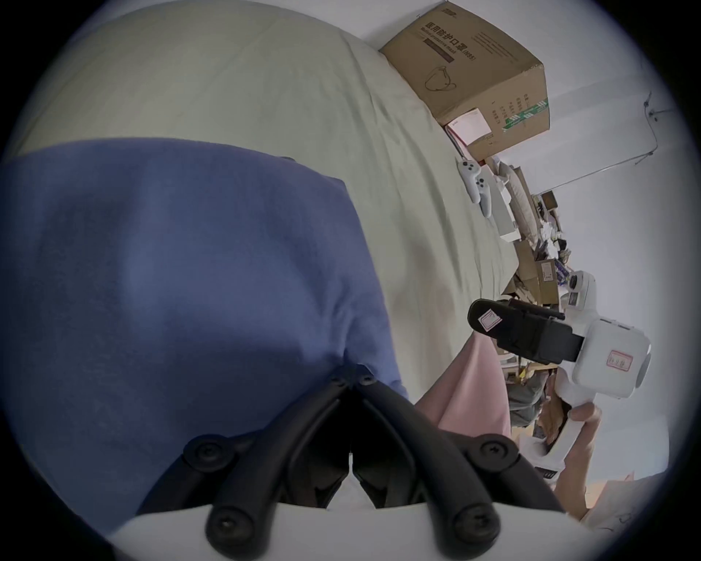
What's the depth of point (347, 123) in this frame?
Roughly 7.8 inches.
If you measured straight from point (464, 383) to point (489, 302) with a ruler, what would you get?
Roughly 4.6 inches.
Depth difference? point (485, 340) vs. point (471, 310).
Roughly 3.2 inches.
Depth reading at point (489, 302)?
Roughly 7.2 inches.
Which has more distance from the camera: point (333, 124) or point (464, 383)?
Point (464, 383).
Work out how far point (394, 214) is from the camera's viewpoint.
Roughly 7.9 inches.
